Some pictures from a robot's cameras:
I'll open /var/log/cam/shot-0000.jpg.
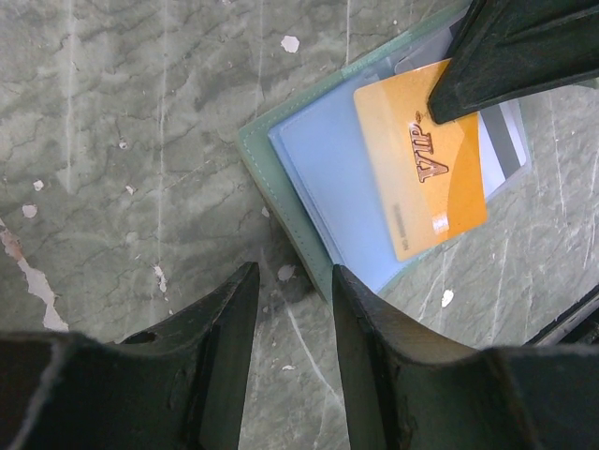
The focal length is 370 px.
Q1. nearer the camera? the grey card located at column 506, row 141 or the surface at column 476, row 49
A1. The surface at column 476, row 49.

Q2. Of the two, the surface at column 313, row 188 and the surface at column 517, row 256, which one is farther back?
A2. The surface at column 517, row 256.

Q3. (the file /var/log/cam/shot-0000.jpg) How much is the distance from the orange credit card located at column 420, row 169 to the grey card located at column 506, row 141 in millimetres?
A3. 62 mm.

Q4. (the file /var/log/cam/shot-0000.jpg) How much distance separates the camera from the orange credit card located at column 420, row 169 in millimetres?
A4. 170 mm.

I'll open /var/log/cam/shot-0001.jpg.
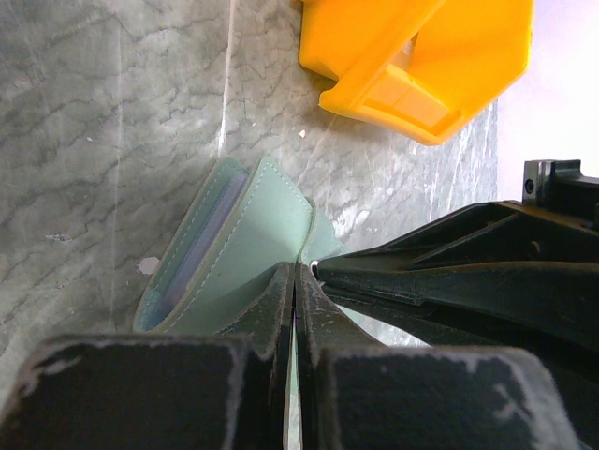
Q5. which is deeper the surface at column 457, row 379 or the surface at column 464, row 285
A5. The surface at column 464, row 285.

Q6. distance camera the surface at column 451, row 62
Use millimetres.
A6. 223 mm.

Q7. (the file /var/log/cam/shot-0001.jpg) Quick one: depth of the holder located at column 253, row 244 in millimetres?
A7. 134 mm.

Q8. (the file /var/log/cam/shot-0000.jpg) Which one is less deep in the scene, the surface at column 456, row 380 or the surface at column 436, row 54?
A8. The surface at column 456, row 380.

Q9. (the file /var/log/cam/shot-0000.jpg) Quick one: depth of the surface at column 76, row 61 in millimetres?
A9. 116 mm.

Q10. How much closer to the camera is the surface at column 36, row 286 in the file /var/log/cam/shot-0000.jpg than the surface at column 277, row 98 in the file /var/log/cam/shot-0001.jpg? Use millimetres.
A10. 46 mm.

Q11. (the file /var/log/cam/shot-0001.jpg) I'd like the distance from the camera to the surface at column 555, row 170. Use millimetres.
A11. 137 mm.

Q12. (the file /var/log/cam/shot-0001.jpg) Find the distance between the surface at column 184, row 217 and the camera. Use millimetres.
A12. 137 mm.

